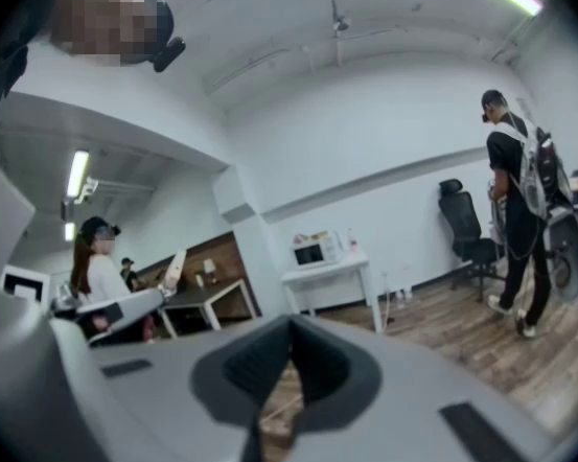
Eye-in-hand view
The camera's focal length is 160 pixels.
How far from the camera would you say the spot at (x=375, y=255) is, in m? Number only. 1.674
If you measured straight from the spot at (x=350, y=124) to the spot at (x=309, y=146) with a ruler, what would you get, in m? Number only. 0.528
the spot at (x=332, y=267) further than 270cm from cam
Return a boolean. False
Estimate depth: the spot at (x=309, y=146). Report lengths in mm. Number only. 1661
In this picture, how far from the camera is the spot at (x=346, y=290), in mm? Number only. 1797
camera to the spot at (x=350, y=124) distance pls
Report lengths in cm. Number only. 151.2
